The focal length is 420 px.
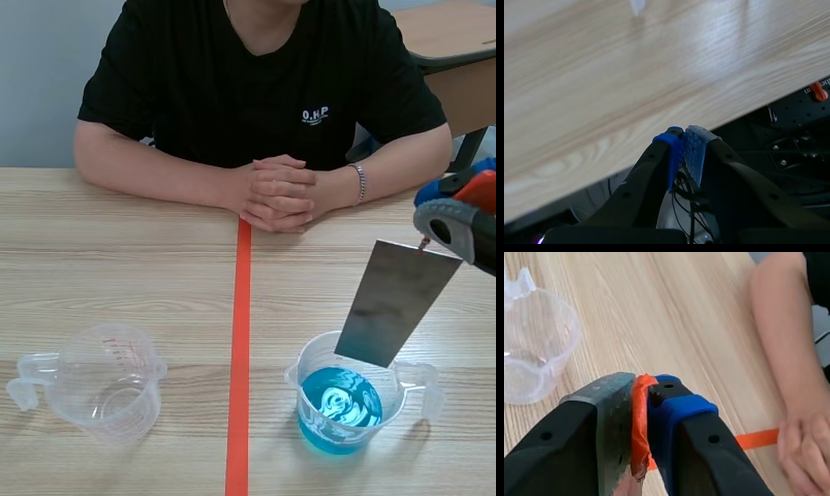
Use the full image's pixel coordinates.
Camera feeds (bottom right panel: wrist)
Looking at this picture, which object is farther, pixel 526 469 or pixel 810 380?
pixel 810 380

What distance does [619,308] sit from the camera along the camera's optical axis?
0.550 meters

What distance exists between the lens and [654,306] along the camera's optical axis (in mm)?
580

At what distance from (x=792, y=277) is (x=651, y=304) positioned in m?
0.221

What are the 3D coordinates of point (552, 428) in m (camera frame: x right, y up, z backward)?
(-0.025, -0.012, -0.093)

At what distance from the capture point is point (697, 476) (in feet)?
0.286

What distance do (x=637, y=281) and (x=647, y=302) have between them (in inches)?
1.59

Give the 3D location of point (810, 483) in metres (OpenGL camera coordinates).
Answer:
(0.158, -0.121, -0.450)

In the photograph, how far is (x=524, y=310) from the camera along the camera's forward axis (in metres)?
0.413

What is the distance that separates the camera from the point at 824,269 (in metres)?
0.609

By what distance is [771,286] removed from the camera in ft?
2.057

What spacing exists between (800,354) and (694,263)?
23.9 cm

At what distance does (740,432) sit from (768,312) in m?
0.204

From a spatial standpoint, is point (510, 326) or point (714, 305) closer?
point (510, 326)

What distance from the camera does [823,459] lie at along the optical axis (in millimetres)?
440

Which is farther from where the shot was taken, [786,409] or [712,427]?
[786,409]

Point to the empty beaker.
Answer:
(523, 345)

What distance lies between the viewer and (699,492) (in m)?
0.087
